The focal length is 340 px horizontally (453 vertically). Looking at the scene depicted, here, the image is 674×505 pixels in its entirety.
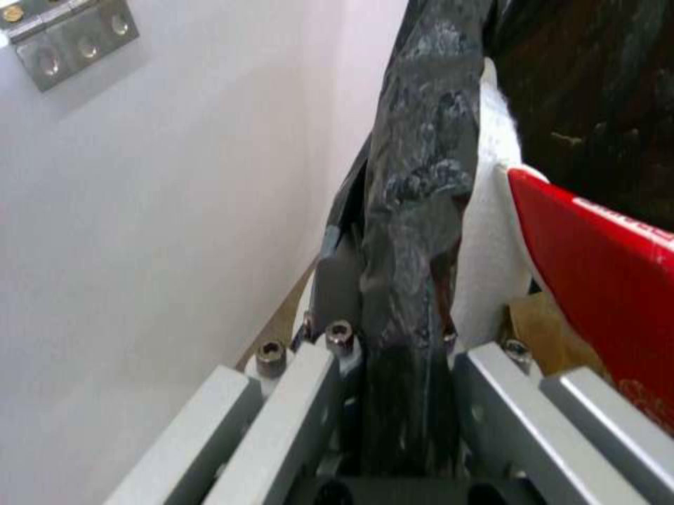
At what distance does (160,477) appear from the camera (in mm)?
61

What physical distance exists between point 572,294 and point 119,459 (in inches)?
16.92

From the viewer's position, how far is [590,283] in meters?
0.111

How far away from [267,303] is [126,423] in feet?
0.655

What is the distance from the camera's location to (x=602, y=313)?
0.357ft

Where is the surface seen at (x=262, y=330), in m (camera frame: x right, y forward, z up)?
(-0.109, 0.509, -0.087)

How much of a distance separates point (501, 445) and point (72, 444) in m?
0.426

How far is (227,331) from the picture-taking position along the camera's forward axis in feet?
1.482

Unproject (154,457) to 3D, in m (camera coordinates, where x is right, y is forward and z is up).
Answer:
(-0.034, 0.064, -0.029)

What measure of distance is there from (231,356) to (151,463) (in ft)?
1.401

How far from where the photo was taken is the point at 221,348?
451 mm

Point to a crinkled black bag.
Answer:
[415, 176]

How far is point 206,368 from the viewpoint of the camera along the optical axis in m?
0.435

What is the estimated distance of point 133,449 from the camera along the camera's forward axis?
1.241 feet

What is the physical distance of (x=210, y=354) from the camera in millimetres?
435
